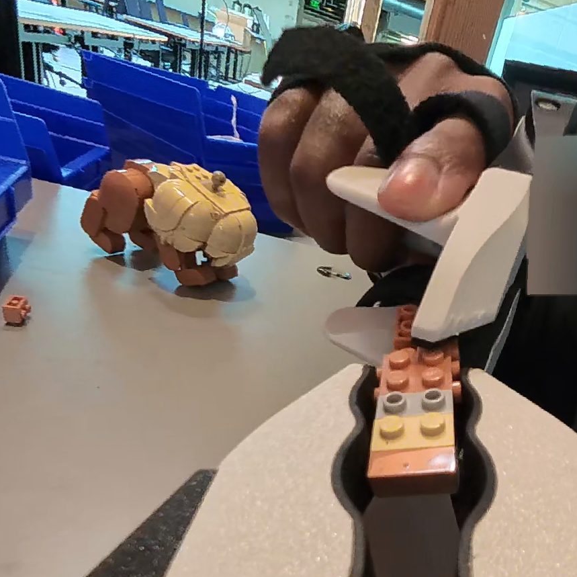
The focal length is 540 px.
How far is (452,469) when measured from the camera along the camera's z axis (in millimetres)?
87

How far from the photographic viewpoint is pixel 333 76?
6.99 inches

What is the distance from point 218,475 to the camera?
0.302 feet

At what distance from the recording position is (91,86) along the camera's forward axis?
961mm

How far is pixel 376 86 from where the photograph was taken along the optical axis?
17.3 centimetres
